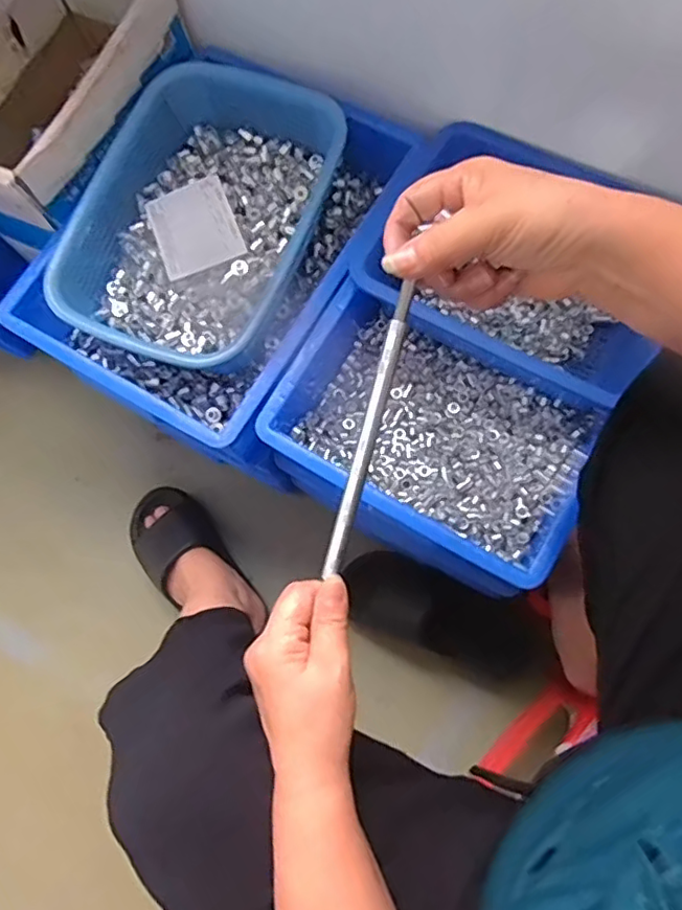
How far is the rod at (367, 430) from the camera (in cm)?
37.3
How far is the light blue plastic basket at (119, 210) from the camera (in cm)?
68.5
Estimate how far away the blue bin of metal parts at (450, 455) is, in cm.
64.1
